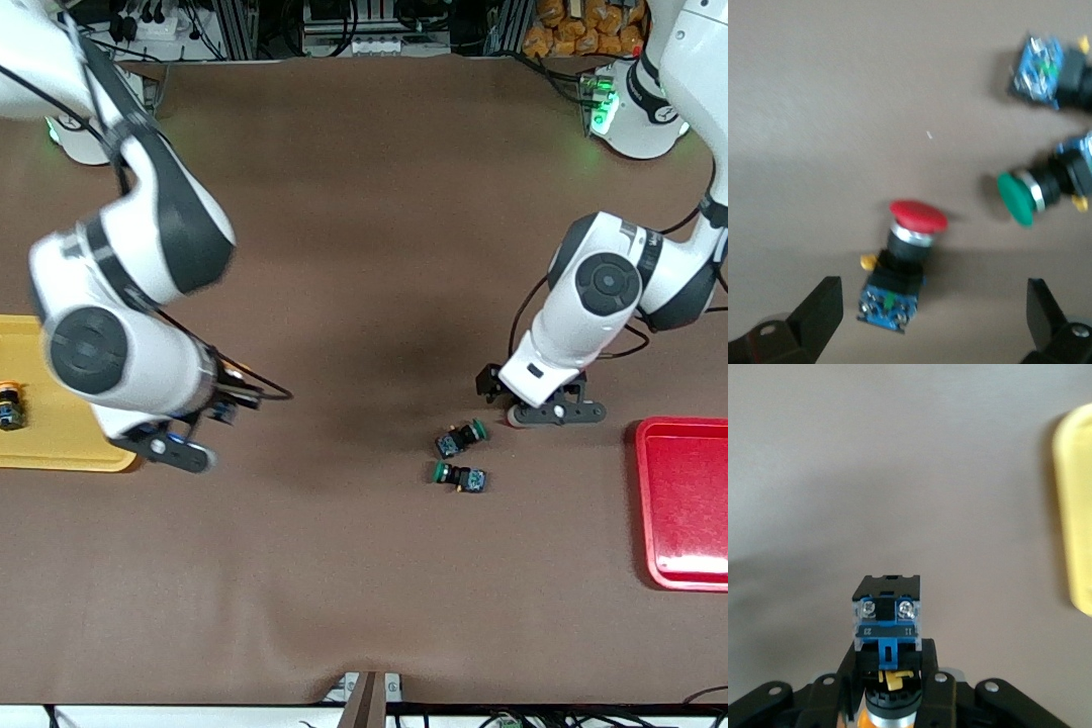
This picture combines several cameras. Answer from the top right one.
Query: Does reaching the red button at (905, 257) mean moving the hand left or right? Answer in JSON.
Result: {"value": "left"}
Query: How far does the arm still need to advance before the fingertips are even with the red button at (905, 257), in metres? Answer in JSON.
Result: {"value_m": 0.029}
